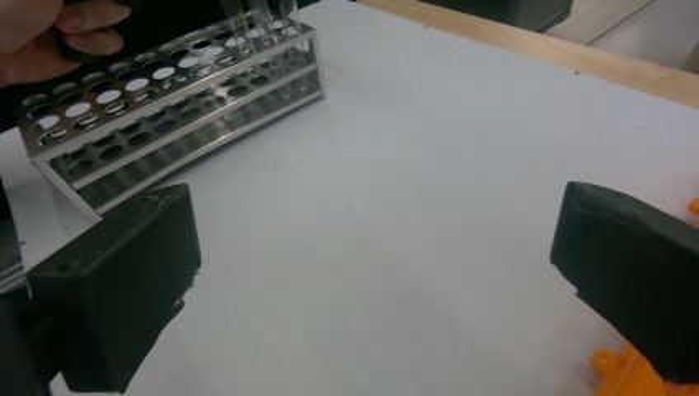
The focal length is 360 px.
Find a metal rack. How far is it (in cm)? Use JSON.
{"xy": [122, 111], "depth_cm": 27.8}
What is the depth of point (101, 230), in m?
0.066
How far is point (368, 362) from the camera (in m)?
0.198
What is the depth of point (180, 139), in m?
0.319
